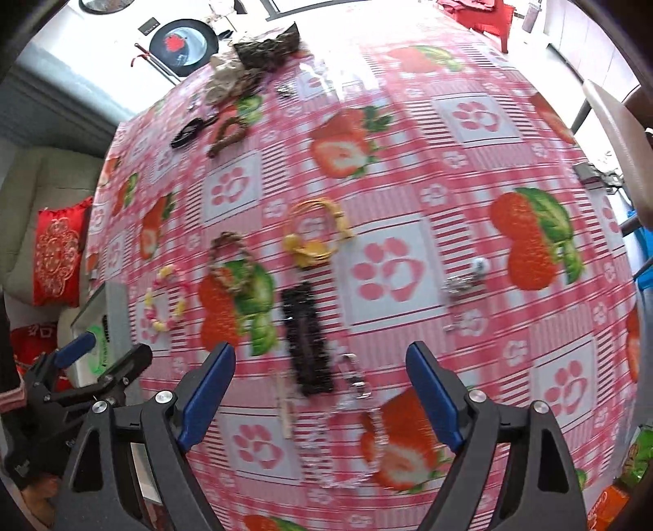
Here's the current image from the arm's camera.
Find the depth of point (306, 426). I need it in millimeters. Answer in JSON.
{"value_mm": 165}
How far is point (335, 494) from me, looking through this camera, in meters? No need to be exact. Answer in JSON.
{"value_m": 0.14}
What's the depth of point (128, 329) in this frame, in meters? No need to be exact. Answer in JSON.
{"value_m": 0.25}
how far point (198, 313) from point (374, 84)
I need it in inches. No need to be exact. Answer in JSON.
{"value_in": 12}
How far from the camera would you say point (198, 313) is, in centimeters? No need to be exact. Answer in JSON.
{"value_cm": 22}
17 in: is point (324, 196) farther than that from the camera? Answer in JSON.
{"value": false}
